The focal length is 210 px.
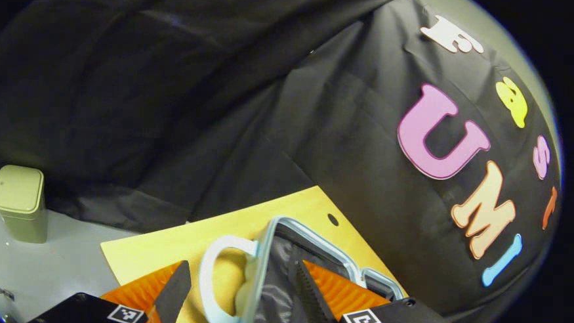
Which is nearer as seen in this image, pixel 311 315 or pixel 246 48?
pixel 311 315

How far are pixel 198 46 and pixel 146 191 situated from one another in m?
0.65

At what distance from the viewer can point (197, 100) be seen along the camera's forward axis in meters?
0.58

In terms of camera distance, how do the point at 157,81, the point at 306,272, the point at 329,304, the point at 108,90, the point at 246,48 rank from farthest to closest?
1. the point at 246,48
2. the point at 157,81
3. the point at 108,90
4. the point at 306,272
5. the point at 329,304

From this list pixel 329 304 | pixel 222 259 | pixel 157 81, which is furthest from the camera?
pixel 157 81

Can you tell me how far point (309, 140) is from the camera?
81.3cm

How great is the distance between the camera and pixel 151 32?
0.31 meters

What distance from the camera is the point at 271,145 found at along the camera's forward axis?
2.738 ft

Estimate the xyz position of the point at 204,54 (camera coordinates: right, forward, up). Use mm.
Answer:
(-198, 453, 324)

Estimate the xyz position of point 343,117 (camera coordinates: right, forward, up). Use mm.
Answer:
(213, 750, 184)

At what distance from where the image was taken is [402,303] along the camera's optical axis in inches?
2.63

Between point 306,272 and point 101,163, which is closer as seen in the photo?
point 306,272

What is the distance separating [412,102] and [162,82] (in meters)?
0.79

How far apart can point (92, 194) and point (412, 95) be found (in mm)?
1275

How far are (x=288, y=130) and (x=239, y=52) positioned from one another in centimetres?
38.5

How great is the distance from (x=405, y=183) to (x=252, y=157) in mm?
601

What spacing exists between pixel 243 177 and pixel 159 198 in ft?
1.24

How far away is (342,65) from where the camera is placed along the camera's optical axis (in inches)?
28.72

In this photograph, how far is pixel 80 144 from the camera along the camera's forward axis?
15.13 inches

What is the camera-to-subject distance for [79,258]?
17.01 inches

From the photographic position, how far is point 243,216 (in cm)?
35.2

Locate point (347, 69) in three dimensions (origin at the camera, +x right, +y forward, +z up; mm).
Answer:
(248, 724, 405)
